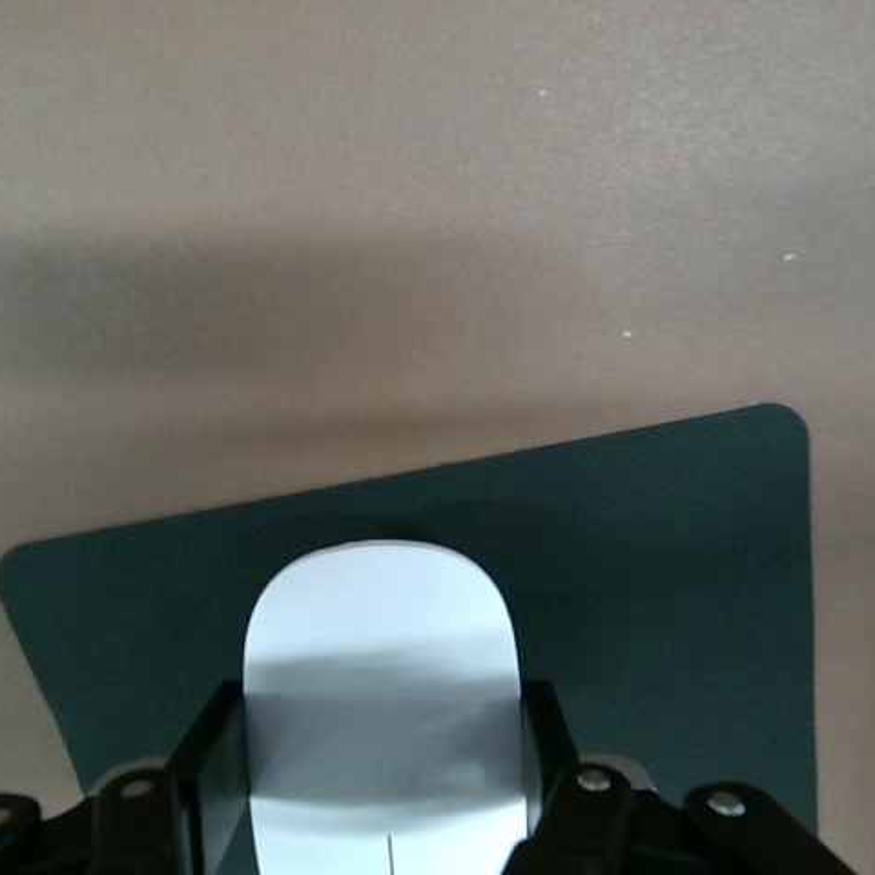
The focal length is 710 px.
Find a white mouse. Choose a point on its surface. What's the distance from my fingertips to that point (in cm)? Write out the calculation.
Where the fingertips would meet: at (387, 712), depth ≈ 16.4 cm
White mouse: at (381, 675), depth ≈ 14.5 cm
Ahead = object depth - fingertip depth = 14.5 - 16.4 = -1.9 cm
Right of the fingertips ≈ 0.0 cm
Down from the fingertips ≈ -1.5 cm
Total distance = √(ahead² + right² + down²) = √((-1.9)² + 0.0² + (-1.5)²) = 2.4 cm
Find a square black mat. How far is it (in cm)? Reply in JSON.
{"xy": [664, 547], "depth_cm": 18.5}
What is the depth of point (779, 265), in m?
0.16
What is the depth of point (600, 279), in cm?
16.4
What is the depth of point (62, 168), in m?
0.15
